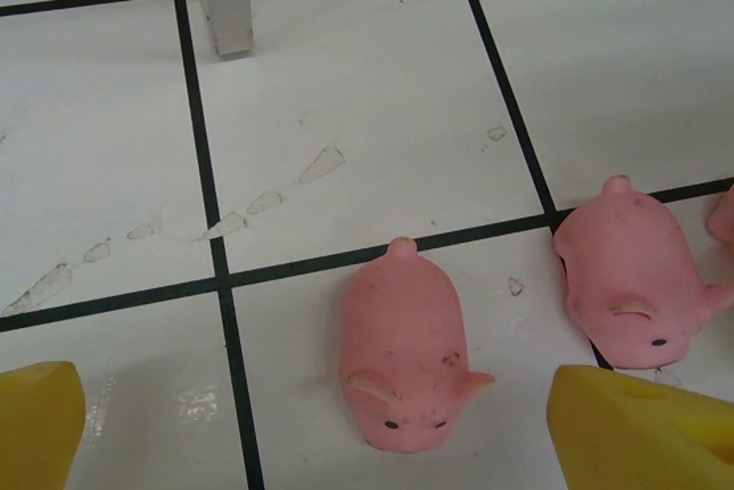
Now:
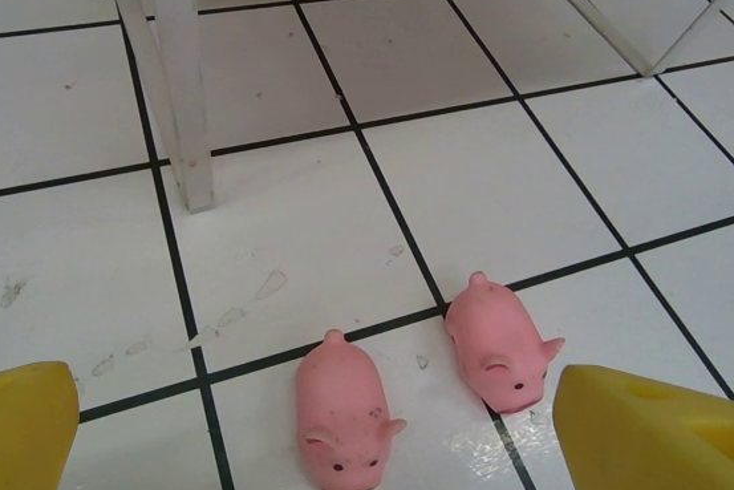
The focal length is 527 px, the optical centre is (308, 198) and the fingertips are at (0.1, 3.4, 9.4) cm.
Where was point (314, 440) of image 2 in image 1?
[363, 391]
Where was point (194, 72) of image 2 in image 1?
out of view
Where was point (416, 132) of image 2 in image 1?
out of view
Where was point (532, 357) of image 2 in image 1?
[687, 306]
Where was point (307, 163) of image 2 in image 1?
[384, 3]
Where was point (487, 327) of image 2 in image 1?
[626, 256]
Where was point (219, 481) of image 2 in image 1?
[235, 410]
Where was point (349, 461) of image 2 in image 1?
[408, 421]
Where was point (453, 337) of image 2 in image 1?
[563, 259]
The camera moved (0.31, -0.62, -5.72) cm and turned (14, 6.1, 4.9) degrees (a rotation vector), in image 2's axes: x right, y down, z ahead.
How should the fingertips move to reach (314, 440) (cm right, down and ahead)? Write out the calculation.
Match in image 1: (363, 391)
Lens distortion: small
Corrected for the turn = (363, 391) rotated by (-14, -6.1, -4.9) degrees = (334, 549)
Parallax in y = 549 - 440 = 109 px
Pixels from centre = 549 - 198 = 351 px
Depth = (focal length · move down - pixels from centre · move ahead) / parallax = (527 · (-0.62) - 351 · (-5.72)) / 109 = (-326.74 - (-2007.72)) / 109 = 1680.98 / 109 = 15.4 cm
Right of the camera = (x - centre x) · depth / focal length = (314 - 308) · 15.4 / 527 = 0.2 cm
Down from the camera = (y - centre y) · depth / focal length = (440 - 198) · 15.4 / 527 = 7.1 cm
Offset = (right, down, depth) - fingertips = (0.2, 7.1, 15.4) - (0.1, 3.4, 9.4) = (0.1, 3.7, 6.0) cm
Between the fingers? no
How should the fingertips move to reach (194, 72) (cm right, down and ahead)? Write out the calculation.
Match in image 1: out of view, so can't triangulate
Estimated depth ≈ 16.3 cm
Right of the camera = (x - centre x) · depth / focal length = (194 - 308) · 16.3 / 527 = -3.5 cm
Down from the camera = (y - centre y) · depth / focal length = (72 - 198) · 16.3 / 527 = -3.9 cm
Offset = (right, down, depth) - fingertips = (-3.5, -3.9, 16.3) - (0.1, 3.4, 9.4) = (-3.6, -7.3, 6.9) cm
Between the fingers? no
